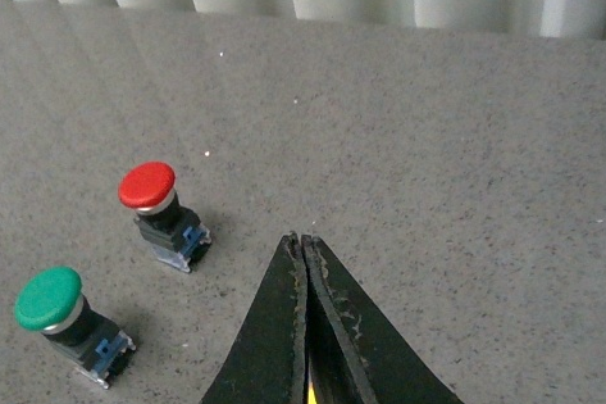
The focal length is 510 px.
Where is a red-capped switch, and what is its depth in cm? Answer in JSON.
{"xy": [173, 230], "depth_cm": 33.1}
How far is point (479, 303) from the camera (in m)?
0.281
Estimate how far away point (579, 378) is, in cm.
24.2
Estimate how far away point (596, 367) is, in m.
0.244
